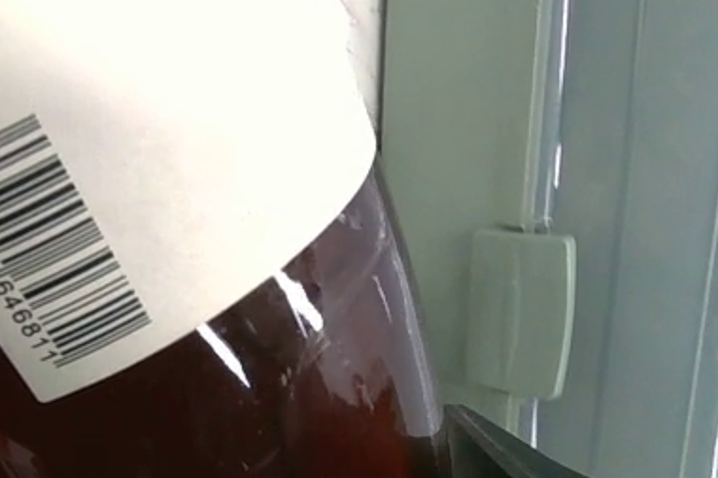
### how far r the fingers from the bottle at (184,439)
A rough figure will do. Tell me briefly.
The gap is 0.07 meters.

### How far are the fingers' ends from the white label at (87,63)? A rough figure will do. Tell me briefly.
Roughly 0.10 meters.

